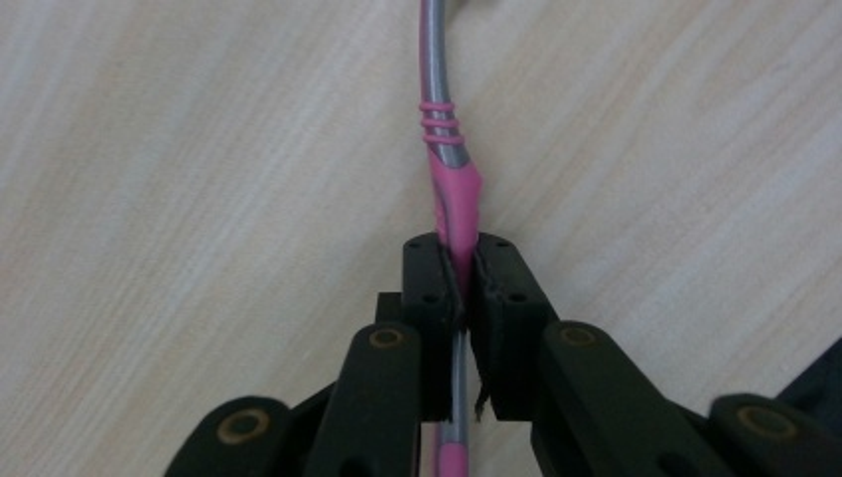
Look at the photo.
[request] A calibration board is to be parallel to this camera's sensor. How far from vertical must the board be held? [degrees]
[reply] 79°
